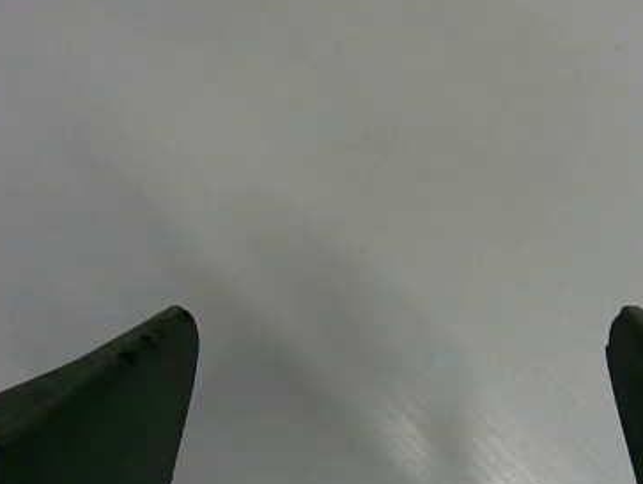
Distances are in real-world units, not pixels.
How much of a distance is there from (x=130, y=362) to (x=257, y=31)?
0.26 meters

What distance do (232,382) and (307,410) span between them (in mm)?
34

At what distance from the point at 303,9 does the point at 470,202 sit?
0.13 metres

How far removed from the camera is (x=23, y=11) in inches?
13.89

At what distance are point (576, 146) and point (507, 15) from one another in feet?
0.25

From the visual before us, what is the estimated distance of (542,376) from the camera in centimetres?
29.8

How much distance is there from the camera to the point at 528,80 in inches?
13.08

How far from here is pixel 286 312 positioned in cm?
31.0

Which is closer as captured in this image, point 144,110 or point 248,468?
point 248,468

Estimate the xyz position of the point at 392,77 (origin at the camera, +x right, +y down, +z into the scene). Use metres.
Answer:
(0.035, -0.080, 0.336)

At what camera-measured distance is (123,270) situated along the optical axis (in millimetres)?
318

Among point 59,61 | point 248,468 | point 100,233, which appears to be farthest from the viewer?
point 59,61

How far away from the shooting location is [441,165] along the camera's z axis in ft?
1.06

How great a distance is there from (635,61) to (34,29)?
0.30 metres

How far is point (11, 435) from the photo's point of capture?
0.09m

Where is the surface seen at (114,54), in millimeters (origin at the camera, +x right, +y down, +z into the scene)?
(-99, -90, 345)

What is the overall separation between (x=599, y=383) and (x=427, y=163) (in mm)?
126

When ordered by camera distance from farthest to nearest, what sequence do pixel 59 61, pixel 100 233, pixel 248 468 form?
1. pixel 59 61
2. pixel 100 233
3. pixel 248 468

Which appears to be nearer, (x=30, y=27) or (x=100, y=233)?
(x=100, y=233)

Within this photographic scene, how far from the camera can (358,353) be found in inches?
11.99

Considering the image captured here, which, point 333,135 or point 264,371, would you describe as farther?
point 333,135

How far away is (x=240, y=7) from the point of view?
0.35m

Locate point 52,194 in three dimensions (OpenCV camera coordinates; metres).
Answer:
(-0.120, -0.022, 0.329)
